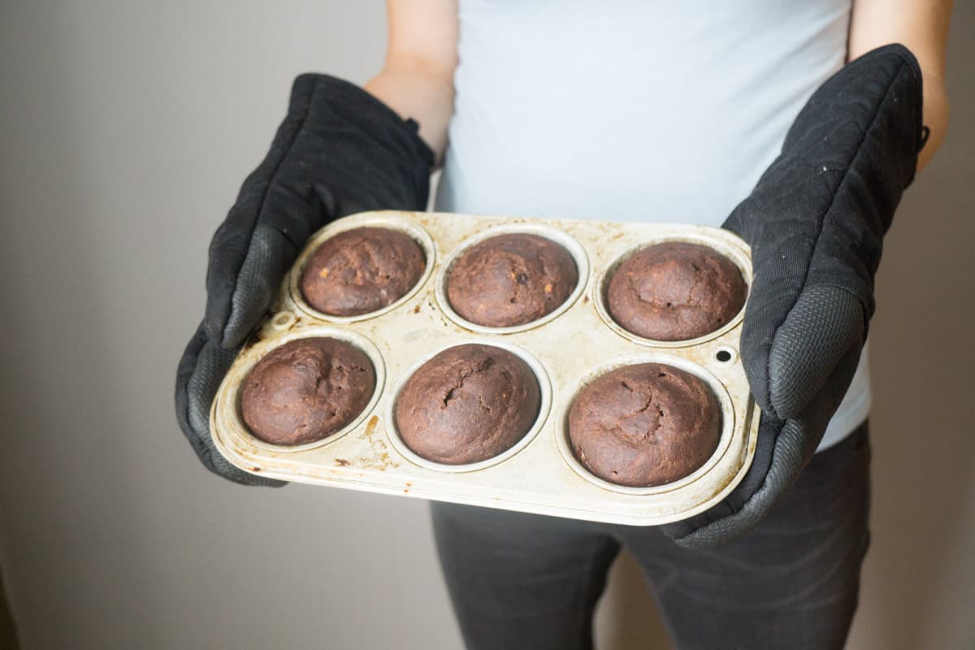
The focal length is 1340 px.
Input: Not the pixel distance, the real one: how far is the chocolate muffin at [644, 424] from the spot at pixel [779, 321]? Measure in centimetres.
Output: Around 7.9 cm
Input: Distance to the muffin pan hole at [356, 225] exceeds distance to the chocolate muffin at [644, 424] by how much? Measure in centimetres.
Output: Around 10.3 cm
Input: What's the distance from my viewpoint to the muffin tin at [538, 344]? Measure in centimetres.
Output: Around 64.3 cm
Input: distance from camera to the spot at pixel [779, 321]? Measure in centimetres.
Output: Around 56.5 cm
